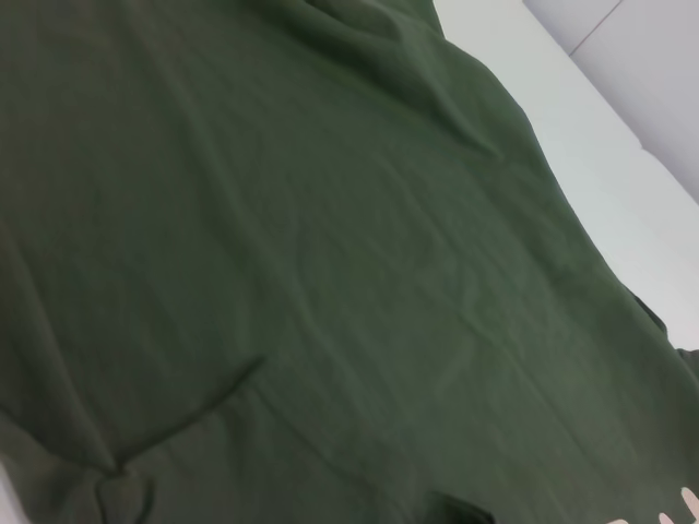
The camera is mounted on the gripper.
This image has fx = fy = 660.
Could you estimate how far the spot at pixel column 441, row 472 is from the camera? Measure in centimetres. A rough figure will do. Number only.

25

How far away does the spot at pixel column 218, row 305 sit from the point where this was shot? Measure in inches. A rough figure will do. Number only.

10

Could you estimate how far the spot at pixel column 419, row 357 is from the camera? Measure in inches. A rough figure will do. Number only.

11

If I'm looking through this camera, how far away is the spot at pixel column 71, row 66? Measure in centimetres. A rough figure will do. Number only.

28

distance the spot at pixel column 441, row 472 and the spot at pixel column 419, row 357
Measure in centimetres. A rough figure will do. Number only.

5

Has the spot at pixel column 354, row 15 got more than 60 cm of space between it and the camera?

no

